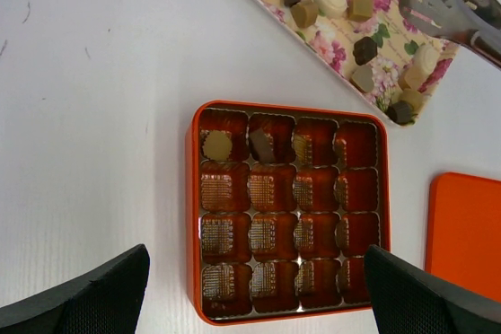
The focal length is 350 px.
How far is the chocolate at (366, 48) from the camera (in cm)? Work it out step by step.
Actual size ~ 2.6 cm
Endpoints: (354, 57), (375, 43)
Size in pixels = sqrt((375 - 354)**2 + (57 - 43)**2) = 25 px
Depth = focal length * actual size / size in pixels = 350 * 2.6 / 25 = 36.4 cm
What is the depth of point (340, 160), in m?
0.347
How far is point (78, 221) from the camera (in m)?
0.296
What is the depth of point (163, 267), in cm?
31.6
